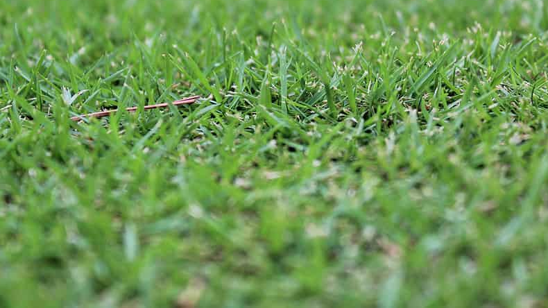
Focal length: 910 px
> Looking at this photo, what's the depth of the point at [542, 209] (mm)?
421 mm.
> For the log: distance between the point at [67, 197] and the thin brown stick at [135, 109] (mm)?
89 mm.
> Compute the norm of the vector from the point at [327, 161] to the point at [542, 209]. Report lengths in mm.
106 mm.
> How far is the thin brown stick from where the picture was taken (mm)?
516 mm.
> Say the depth of the point at [522, 136]. Report lengths in mm.
475 mm.
> does the camera sit more than 200 mm from the point at [67, 197]
(Y/N)
Y.
